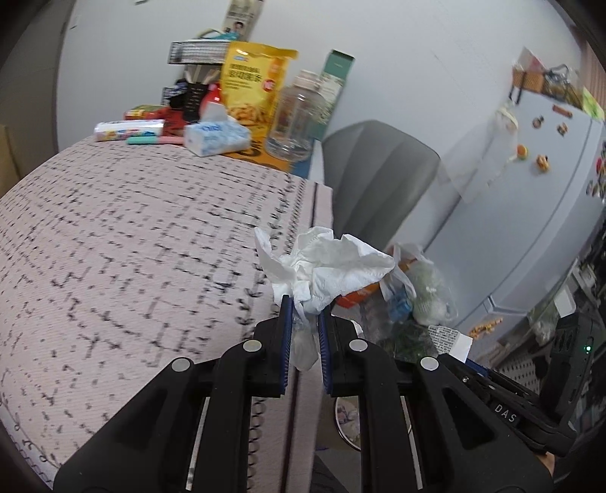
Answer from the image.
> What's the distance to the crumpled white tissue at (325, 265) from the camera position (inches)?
Depth: 4.7 in.
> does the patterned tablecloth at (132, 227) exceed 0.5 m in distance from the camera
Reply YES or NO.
NO.
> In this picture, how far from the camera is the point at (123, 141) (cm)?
I'd estimate 40.6 cm.
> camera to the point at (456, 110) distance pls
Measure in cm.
Close to 70.8 cm.
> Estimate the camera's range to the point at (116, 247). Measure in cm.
Roughly 21.1 cm.
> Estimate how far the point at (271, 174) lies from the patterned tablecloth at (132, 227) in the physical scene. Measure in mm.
The distance is about 293 mm.
